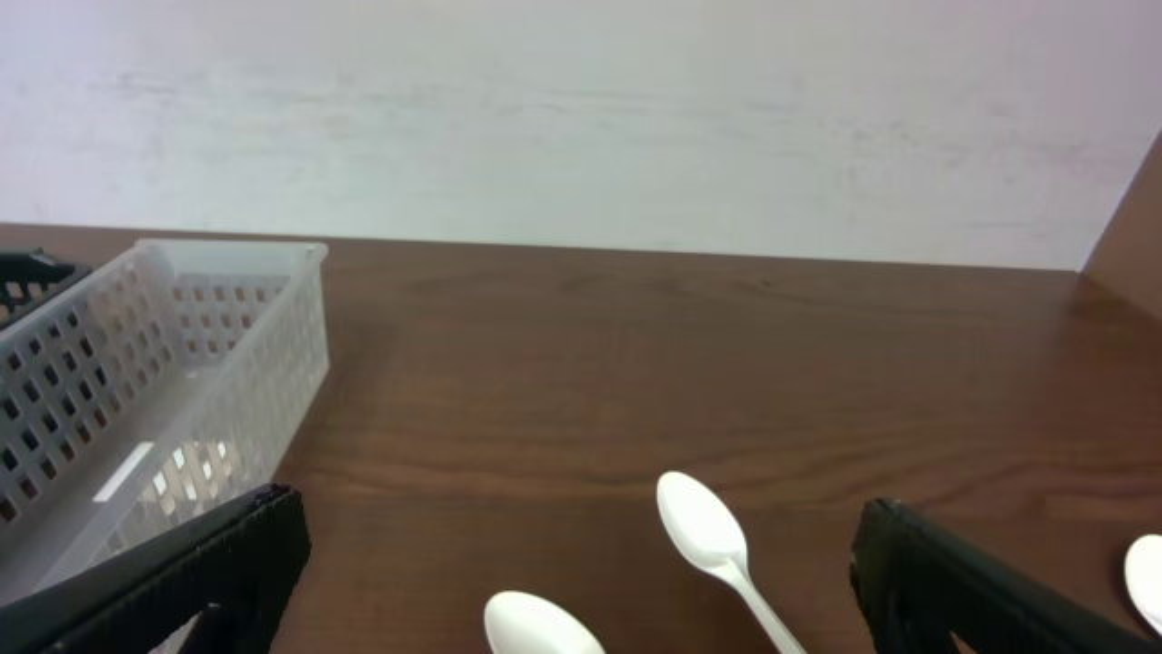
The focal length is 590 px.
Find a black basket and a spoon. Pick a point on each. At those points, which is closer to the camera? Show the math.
Black basket: at (39, 275), depth ≈ 35.1 cm
Spoon: at (531, 627), depth ≈ 25.6 cm
Depths: 25.6 < 35.1
Closer to the camera: spoon
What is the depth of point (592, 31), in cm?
51.5
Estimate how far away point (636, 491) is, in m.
0.336
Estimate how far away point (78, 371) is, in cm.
32.7
